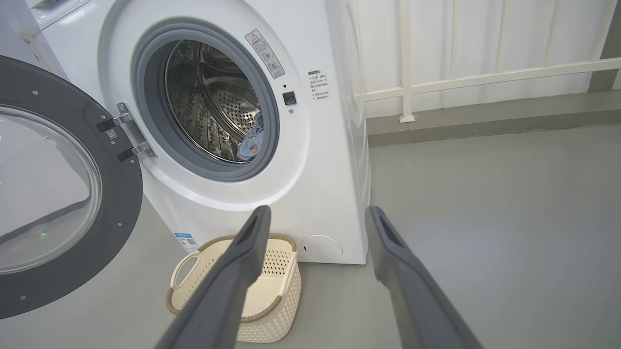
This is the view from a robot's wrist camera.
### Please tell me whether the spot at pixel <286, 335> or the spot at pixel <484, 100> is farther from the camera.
The spot at pixel <484, 100>

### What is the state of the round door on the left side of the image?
It is wide open.

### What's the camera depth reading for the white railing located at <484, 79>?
Approx. 101.4 cm

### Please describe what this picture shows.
A gripper with two dark fingers is positioned before a white front-loading washing machine containing a piece of blue fabric, with a cream-colored basket on the grey floor and a white railing in the background.

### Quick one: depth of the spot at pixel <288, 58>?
Approx. 39.0 cm

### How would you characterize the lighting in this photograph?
The scene is evenly and adequately lit, with no harsh shadows.

